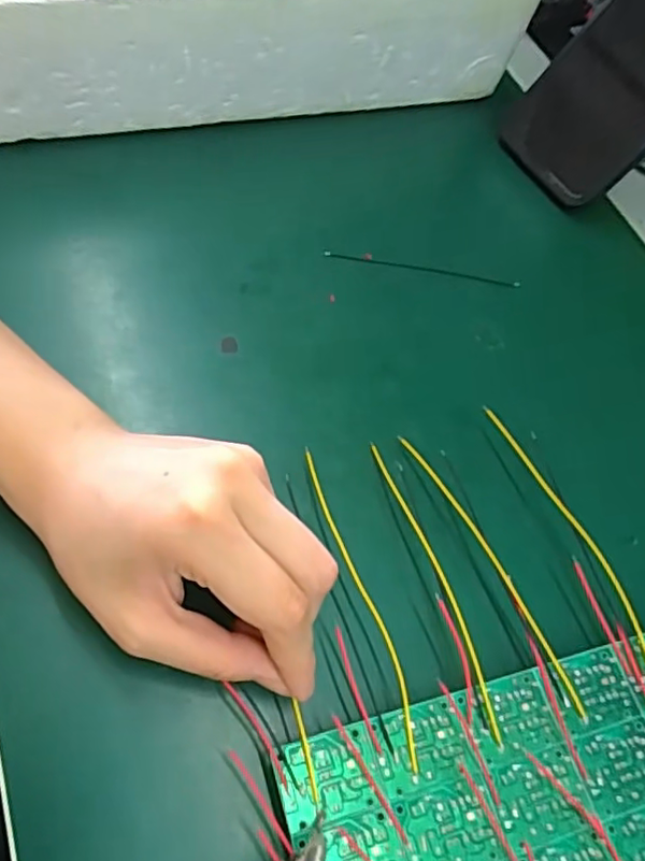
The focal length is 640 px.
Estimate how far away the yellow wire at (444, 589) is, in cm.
26.2
